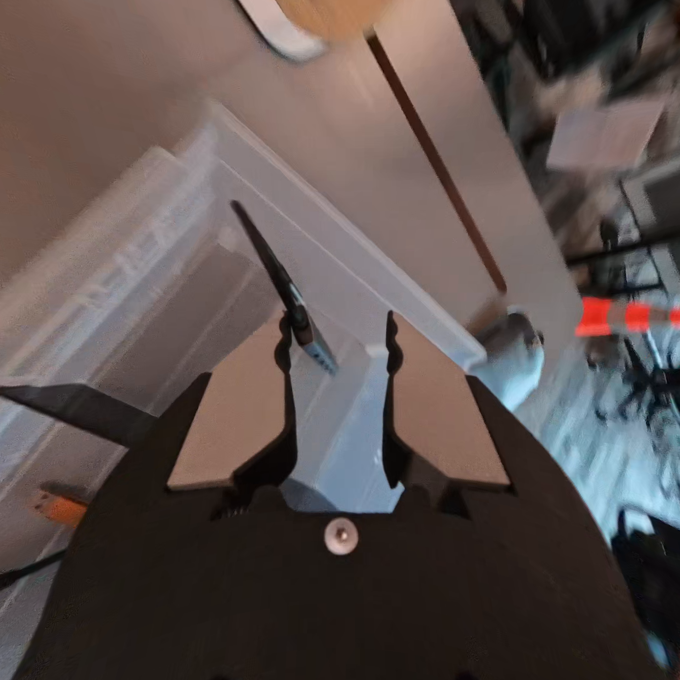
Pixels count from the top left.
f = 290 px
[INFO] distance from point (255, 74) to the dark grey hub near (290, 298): 0.24 meters
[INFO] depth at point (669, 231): 0.45 meters
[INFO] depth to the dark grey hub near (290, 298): 0.12 meters
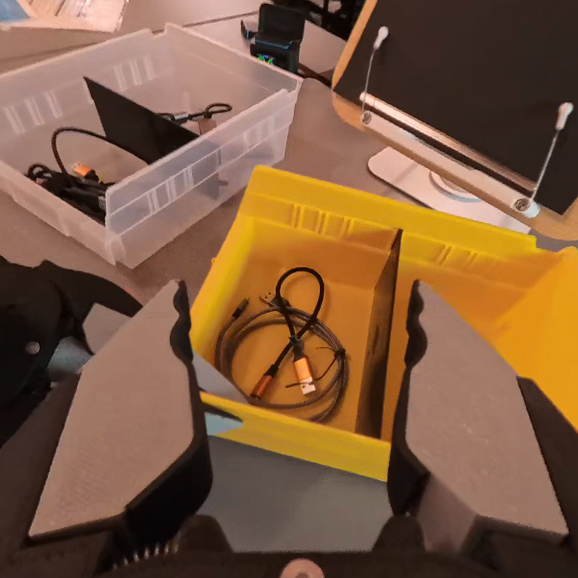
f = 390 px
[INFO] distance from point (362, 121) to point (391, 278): 0.22 meters
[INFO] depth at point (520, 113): 0.38 meters
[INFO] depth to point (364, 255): 0.37 meters
